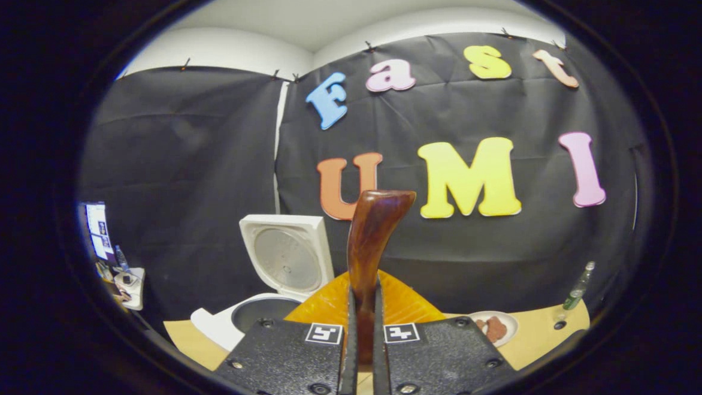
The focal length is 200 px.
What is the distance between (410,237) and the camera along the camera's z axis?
66.7cm

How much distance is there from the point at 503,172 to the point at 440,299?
576 mm

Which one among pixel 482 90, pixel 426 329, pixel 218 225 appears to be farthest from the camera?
pixel 218 225

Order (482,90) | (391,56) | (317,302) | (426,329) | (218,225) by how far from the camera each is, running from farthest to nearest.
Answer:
(218,225)
(391,56)
(482,90)
(317,302)
(426,329)

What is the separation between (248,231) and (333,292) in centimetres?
43.3

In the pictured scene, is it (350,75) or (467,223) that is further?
(350,75)

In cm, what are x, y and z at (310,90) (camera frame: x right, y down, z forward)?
(-22.4, -63.9, 85.8)

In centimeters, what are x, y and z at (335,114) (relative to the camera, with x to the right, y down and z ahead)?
(-7.7, -42.8, 79.6)

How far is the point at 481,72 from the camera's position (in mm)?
490

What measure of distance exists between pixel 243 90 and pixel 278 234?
1183mm

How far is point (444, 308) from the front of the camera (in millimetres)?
559

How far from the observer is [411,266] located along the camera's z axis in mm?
656

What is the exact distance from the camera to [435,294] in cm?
58.8

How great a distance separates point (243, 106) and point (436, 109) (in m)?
1.121

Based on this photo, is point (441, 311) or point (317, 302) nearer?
point (317, 302)

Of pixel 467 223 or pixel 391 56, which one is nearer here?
pixel 467 223

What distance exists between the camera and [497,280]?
46.2 cm

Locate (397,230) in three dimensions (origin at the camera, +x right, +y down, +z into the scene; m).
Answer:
(0.173, 0.141, 0.694)

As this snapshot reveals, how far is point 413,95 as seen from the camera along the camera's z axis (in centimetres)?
66.2

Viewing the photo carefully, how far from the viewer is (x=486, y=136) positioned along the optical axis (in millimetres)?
524

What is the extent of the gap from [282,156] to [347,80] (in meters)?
0.543

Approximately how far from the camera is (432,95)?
2.047 feet

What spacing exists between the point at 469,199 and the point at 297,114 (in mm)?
905
